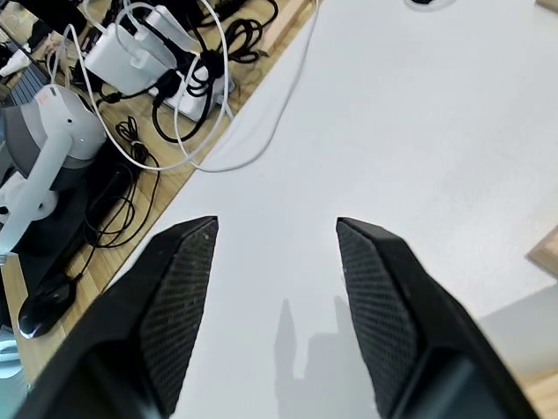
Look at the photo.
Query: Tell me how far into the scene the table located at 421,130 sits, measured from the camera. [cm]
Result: Estimated at 25.3 centimetres.
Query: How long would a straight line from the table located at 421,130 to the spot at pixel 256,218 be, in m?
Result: Best guess: 0.187 metres.
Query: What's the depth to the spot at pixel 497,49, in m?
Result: Close to 0.247 metres.
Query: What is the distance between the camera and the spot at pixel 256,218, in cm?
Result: It's about 30.4 centimetres away.
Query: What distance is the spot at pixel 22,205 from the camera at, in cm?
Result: Somewhere near 38.5 centimetres.
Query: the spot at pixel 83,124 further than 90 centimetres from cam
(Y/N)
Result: N
